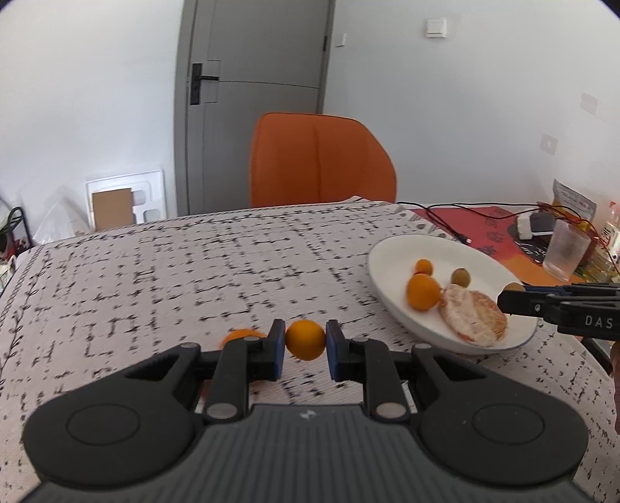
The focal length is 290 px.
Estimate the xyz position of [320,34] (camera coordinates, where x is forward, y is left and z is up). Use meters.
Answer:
(1.368, -0.078, 1.362)

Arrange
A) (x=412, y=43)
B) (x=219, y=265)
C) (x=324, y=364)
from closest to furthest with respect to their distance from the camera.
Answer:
(x=324, y=364), (x=219, y=265), (x=412, y=43)

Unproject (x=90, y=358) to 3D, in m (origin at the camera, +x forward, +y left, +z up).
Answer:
(0.178, 0.181, -0.084)

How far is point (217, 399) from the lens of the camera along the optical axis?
63 mm

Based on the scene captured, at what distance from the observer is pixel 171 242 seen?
1.170 feet

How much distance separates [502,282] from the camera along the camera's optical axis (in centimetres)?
30.4

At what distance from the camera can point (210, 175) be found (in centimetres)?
154.3

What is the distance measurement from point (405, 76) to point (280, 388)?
50.79 inches

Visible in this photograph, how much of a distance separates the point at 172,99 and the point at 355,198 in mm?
1253

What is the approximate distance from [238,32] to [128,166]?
3.116ft

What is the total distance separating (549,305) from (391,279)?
182 mm

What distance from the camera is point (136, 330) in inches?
8.54

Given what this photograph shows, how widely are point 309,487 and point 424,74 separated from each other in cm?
128.0

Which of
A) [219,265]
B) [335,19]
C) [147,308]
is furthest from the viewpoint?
[335,19]

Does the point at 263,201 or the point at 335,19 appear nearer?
the point at 263,201

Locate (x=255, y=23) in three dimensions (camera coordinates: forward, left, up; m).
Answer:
(1.182, 0.287, 1.299)

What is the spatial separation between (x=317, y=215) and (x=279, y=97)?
134.3 cm

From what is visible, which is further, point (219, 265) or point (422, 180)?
point (422, 180)

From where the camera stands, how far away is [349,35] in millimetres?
1246

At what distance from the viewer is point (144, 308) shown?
0.243 m

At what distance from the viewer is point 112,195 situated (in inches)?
50.26

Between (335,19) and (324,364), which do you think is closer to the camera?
(324,364)

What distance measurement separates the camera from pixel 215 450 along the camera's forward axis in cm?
4.5
